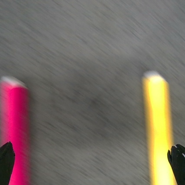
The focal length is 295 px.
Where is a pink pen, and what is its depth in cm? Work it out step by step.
Location: (15, 130)
Edges: (1, 142), (29, 142)
Size in the image = 29 - 1 = 28 px
Actual size ≈ 2.3 cm
Distance from the camera = focal length · actual size / size in the image = 295 · 2.3 / 28 = 24.2 cm
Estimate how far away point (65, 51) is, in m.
0.264
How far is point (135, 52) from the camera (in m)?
0.264
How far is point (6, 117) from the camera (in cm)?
24.7
